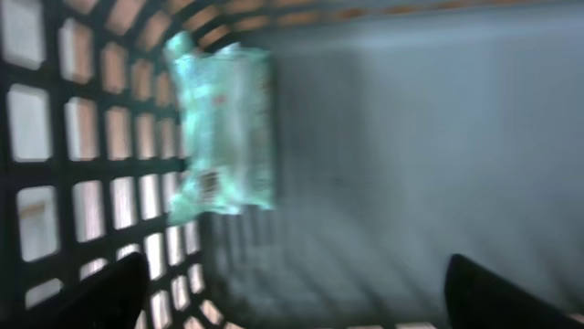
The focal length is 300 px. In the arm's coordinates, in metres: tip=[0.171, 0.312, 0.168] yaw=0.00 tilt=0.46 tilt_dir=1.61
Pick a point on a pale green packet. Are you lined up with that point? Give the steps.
Pale green packet: pixel (222, 80)
Going straight down, the gripper lands at: (295, 208)
Offset right in the image ≈ -0.049 m
Offset up in the image ≈ 0.090 m
Image right, in the arm's axes = (cos(yaw), sin(yaw)) = (cos(0.00), sin(0.00)) = (1.000, 0.000)
Image up, in the arm's axes = (-sin(yaw), cos(yaw)) = (0.000, 1.000)
Move = offset right * image right + offset up * image up = -0.049 * (1.000, 0.000) + 0.090 * (0.000, 1.000) = (-0.049, 0.090) m
Goal = tip + move = (0.171, 0.312) + (-0.049, 0.090) = (0.122, 0.402) m
Length of the move = sqrt((-0.049)^2 + 0.090^2) = 0.102 m
Lined up (within 0.02 m)? 0.102 >= 0.02, so no
